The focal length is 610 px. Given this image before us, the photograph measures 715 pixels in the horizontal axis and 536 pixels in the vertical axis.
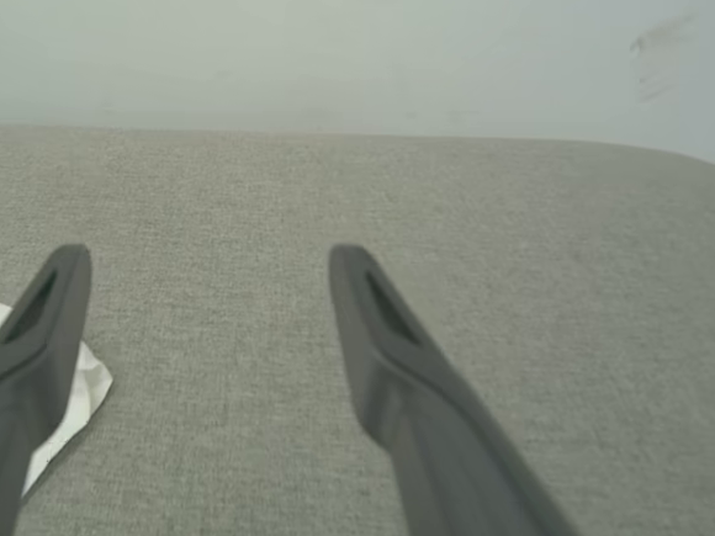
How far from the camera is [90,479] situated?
0.182 m

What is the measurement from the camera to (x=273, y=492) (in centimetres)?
19.4

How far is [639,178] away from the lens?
1.329 feet

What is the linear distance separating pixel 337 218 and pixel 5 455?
0.835 feet

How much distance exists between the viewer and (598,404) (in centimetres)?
24.9

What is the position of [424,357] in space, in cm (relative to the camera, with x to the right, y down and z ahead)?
(0.9, 1.2, 8.7)

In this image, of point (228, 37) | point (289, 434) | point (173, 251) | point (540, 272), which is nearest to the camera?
point (289, 434)

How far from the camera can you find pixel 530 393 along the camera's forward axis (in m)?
0.246

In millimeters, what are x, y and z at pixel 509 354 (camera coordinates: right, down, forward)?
(57, 33, 260)

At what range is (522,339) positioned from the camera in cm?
26.8

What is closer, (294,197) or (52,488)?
(52,488)

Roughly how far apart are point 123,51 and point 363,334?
0.498m

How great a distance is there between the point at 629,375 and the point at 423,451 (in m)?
0.209

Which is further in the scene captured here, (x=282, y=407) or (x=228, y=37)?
(x=228, y=37)

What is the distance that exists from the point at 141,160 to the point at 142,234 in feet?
0.283

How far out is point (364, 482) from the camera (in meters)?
0.204

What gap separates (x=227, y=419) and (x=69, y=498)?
5.8 cm

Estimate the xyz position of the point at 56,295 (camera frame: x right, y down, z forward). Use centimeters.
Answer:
(-4.6, 0.4, 8.5)

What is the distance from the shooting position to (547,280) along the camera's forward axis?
302 millimetres

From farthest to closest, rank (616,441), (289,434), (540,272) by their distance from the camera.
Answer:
(540,272), (616,441), (289,434)

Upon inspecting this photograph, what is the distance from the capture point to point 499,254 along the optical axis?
0.311 meters

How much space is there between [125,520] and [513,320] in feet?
0.573

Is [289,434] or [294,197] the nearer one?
[289,434]
